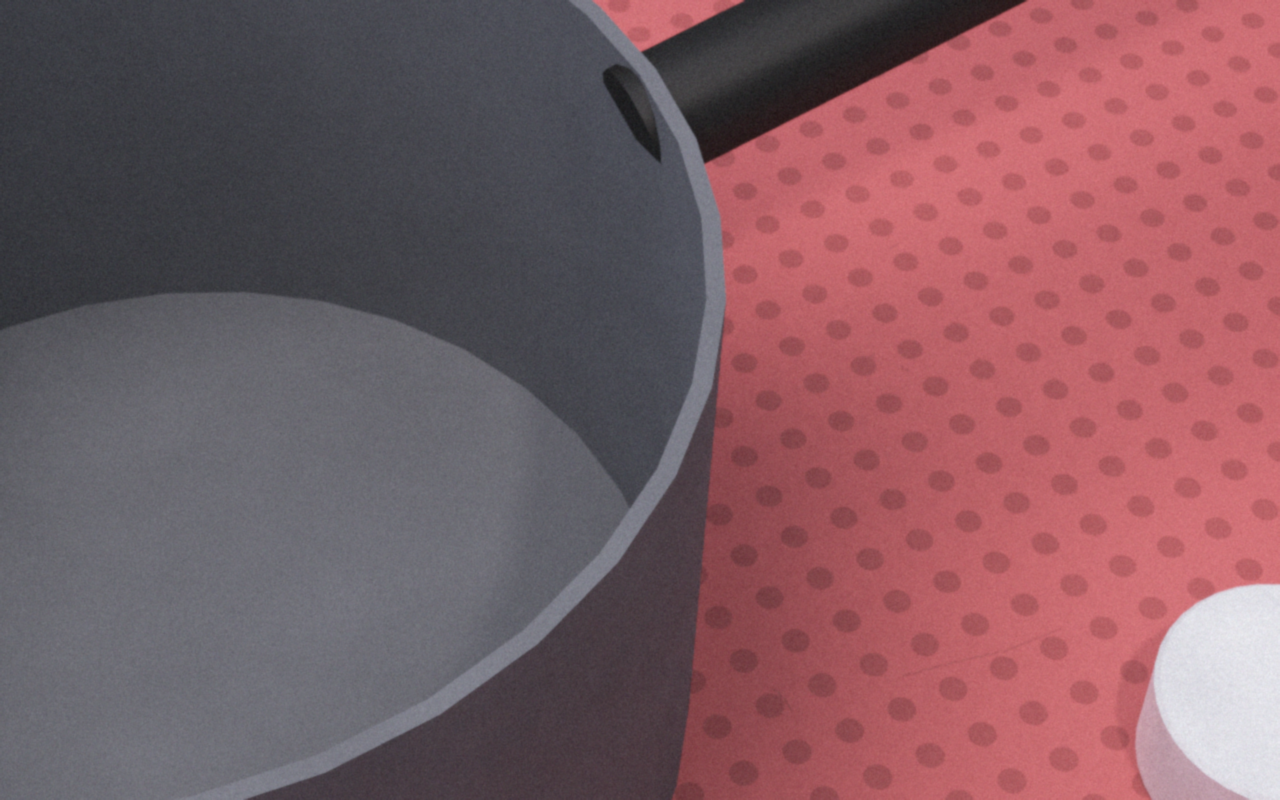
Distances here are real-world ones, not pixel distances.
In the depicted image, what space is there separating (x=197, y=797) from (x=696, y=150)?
0.449ft

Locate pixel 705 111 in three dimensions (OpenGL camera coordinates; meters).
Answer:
(0.011, 0.047, -0.432)

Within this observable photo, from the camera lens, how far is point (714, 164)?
1.899ft

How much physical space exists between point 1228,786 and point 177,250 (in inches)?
9.25

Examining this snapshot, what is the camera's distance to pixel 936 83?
1.954ft

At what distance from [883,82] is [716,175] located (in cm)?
4.9

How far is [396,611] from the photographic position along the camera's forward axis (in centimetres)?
49.8

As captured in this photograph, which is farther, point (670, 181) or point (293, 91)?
point (293, 91)

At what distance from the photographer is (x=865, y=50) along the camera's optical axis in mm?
437

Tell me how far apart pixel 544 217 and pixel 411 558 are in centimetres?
7.2

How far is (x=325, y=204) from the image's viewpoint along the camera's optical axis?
52.4cm

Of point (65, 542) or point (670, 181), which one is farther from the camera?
point (65, 542)

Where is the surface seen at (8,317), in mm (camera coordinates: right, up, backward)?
(-130, 17, -540)

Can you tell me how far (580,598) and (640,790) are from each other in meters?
0.084

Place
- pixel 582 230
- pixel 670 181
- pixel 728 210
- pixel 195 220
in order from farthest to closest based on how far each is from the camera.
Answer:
pixel 728 210
pixel 195 220
pixel 582 230
pixel 670 181

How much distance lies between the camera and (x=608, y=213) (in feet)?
1.529

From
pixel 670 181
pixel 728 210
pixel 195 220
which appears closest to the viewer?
pixel 670 181

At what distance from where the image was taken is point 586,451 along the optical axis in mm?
522

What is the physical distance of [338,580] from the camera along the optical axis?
0.502 metres

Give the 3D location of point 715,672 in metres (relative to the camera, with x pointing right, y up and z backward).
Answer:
(0.014, -0.051, -0.494)

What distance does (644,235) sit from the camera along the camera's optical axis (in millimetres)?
453

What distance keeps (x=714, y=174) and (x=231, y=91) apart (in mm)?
119

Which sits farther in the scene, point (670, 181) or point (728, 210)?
point (728, 210)
